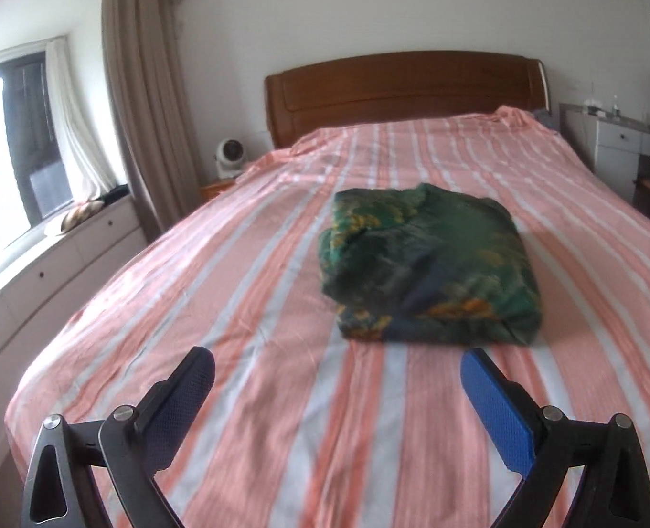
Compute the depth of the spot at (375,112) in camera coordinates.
151.9 centimetres
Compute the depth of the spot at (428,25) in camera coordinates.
125.2 centimetres
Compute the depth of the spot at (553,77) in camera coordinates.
113.4 centimetres
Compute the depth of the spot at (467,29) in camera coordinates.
118.8 centimetres
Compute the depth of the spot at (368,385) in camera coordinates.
31.4 centimetres
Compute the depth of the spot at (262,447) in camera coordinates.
26.4 centimetres
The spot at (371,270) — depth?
32.8 centimetres
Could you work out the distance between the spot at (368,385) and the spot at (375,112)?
158.6 centimetres
